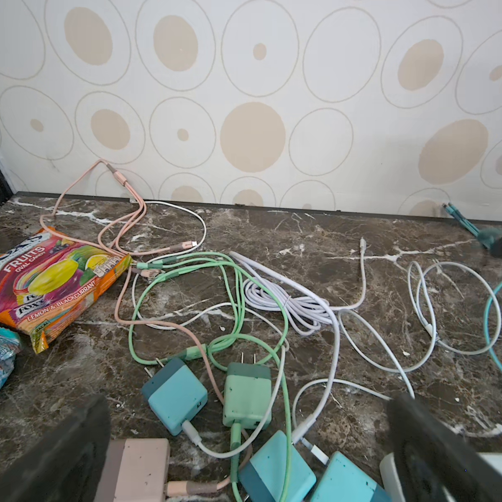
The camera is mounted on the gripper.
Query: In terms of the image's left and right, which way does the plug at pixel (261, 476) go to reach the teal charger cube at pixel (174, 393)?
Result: Left.
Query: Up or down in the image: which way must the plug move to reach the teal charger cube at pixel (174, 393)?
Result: Up.
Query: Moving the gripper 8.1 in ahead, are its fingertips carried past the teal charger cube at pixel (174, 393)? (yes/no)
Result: Yes.
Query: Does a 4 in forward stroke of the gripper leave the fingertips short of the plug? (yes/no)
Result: No.
